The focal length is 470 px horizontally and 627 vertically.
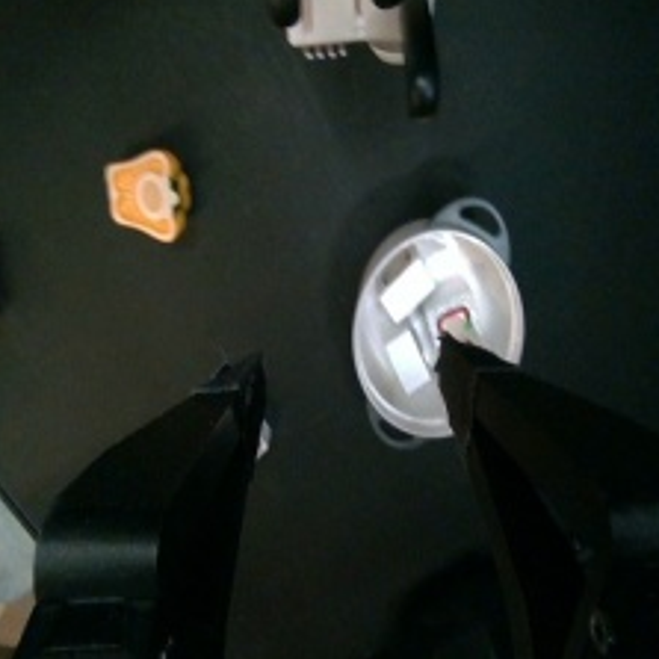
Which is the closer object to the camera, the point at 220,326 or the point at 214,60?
the point at 214,60

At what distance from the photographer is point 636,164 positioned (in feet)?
1.108

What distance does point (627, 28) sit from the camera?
0.313 m

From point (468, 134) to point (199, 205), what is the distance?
0.206 m

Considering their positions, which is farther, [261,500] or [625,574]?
[261,500]

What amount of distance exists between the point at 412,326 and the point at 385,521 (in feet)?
0.521

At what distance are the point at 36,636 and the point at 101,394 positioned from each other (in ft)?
1.206

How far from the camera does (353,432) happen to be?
1.334ft

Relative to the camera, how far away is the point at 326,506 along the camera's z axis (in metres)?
0.429

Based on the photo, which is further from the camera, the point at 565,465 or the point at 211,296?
the point at 211,296

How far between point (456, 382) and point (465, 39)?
25.5 centimetres

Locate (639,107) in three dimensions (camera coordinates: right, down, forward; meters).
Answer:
(0.223, -0.120, 0.327)

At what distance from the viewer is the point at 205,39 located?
32.2 centimetres

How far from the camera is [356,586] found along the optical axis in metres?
0.453

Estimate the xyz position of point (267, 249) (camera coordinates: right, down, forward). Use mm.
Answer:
(-49, -47, 364)

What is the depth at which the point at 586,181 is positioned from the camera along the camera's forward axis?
0.342 m

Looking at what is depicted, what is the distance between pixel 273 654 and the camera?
0.482 metres

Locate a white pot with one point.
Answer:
(432, 326)
